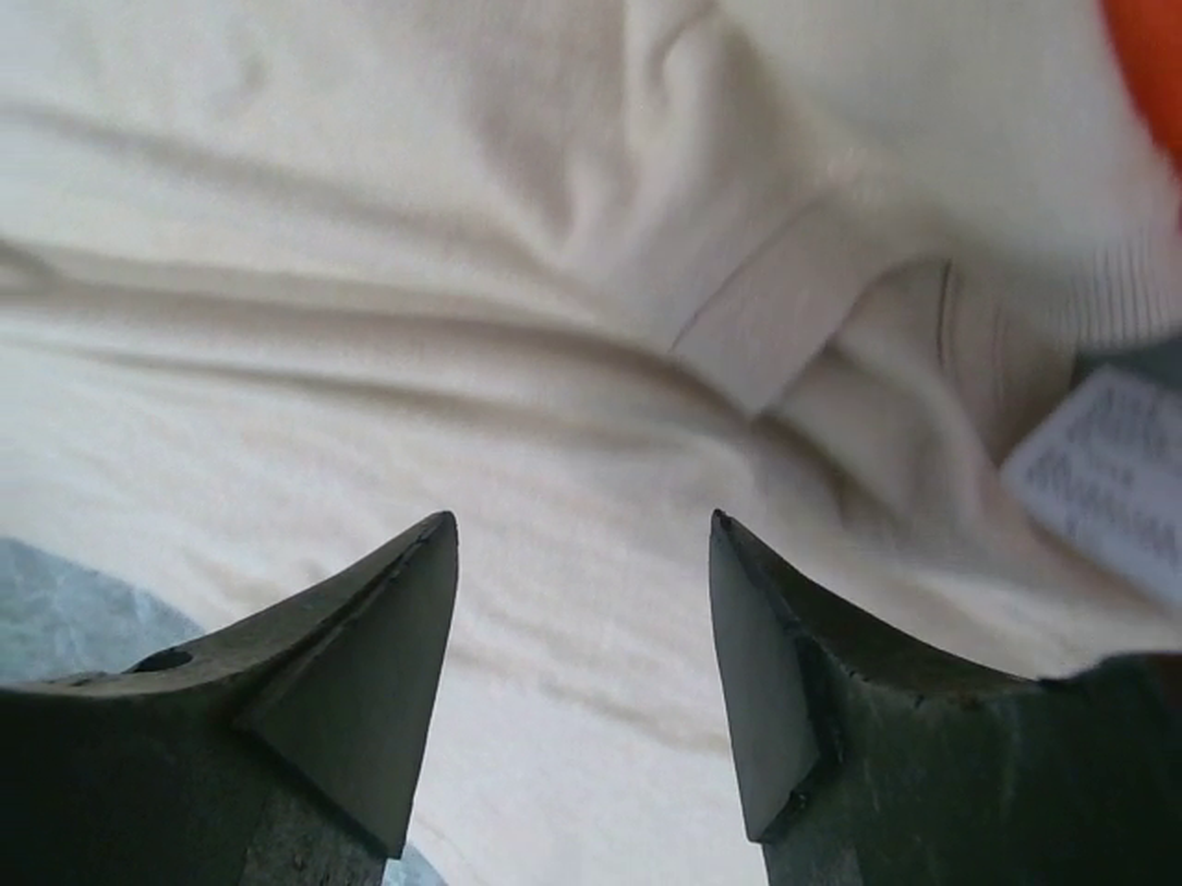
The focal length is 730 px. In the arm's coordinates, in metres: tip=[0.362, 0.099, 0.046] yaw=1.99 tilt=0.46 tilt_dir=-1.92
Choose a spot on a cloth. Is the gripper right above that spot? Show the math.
Cloth: pixel (490, 281)
Spot straight below the gripper: (627, 452)
Error right in the picture ≈ -0.032 m
Error up in the picture ≈ 0.039 m
Picture right, in the arm's axes = (cos(yaw), sin(yaw)) = (cos(1.99), sin(1.99)) = (-0.407, 0.913)
Picture up, in the arm's axes = (-sin(yaw), cos(yaw)) = (-0.913, -0.407)
Move = error right × picture right + error up × picture up = -0.032 × (-0.407, 0.913) + 0.039 × (-0.913, -0.407) = (-0.023, -0.045) m
Target = tip + move = (0.362, 0.099) + (-0.023, -0.045) = (0.339, 0.054) m
Length of the move = √((-0.023)² + (-0.045)²) = 0.051 m
Lined up (within 0.02 m)? 0.051 ≥ 0.02, so no
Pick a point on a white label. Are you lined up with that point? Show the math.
White label: pixel (1094, 475)
Spot straight below the gripper: (627, 452)
Error right in the picture ≈ 0.087 m
Error up in the picture ≈ 0.027 m (as if seen from straight overhead; perspective puts the point's pixel below the landing spot)
Picture right, in the arm's axes = (cos(yaw), sin(yaw)) = (cos(1.99), sin(1.99)) = (-0.407, 0.913)
Picture up, in the arm's axes = (-sin(yaw), cos(yaw)) = (-0.913, -0.407)
Move = error right × picture right + error up × picture up = 0.087 × (-0.407, 0.913) + 0.027 × (-0.913, -0.407) = (-0.060, 0.068) m
Target = tip + move = (0.362, 0.099) + (-0.060, 0.068) = (0.302, 0.167) m
Length of the move = √((-0.060)² + 0.068²) = 0.091 m
Lined up (within 0.02 m)? 0.091 ≥ 0.02, so no
